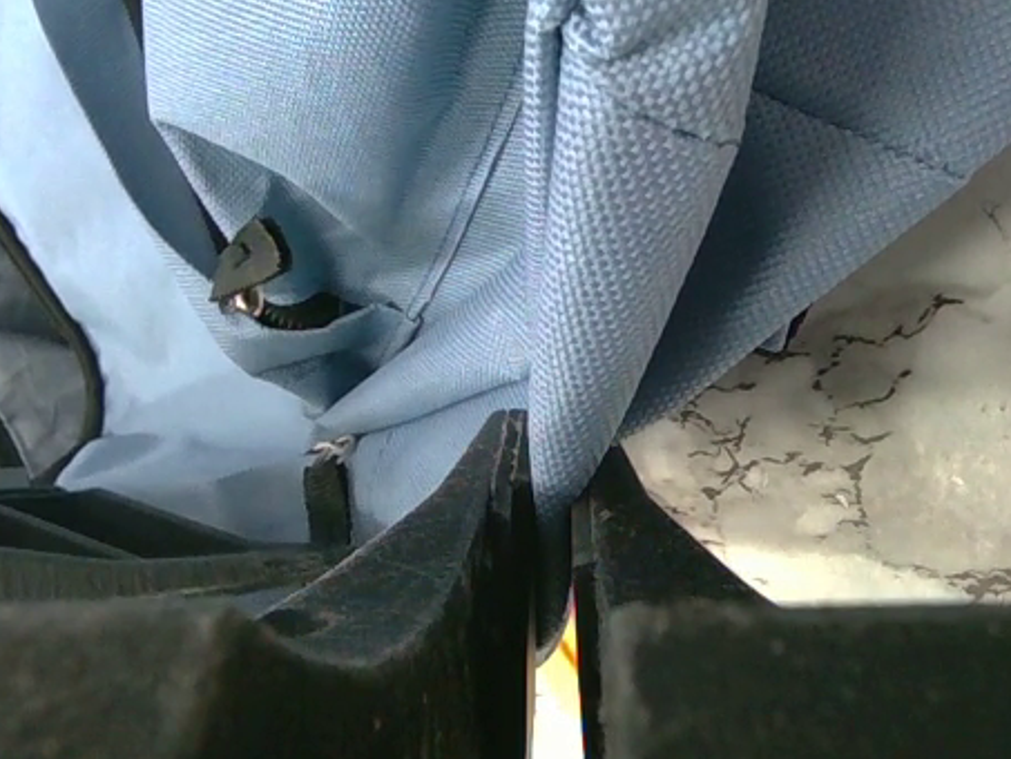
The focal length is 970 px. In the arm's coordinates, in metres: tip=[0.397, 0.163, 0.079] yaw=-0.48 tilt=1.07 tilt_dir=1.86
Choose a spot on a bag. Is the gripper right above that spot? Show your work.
Bag: pixel (431, 81)
Where the gripper would land: (826, 364)
Gap right in the picture ≈ -0.017 m
Gap up in the picture ≈ 0.053 m
Picture right, in the arm's axes = (cos(yaw), sin(yaw)) = (cos(-0.48), sin(-0.48)) = (0.887, -0.462)
Picture up, in the arm's axes = (-sin(yaw), cos(yaw)) = (0.462, 0.887)
Move = gap right * picture right + gap up * picture up = -0.017 * (0.887, -0.462) + 0.053 * (0.462, 0.887) = (0.009, 0.055) m
Target = tip + move = (0.397, 0.163) + (0.009, 0.055) = (0.406, 0.218) m
Distance to move = sqrt(0.009^2 + 0.055^2) = 0.056 m
Lined up (within 0.02 m)? 0.056 >= 0.02, so no
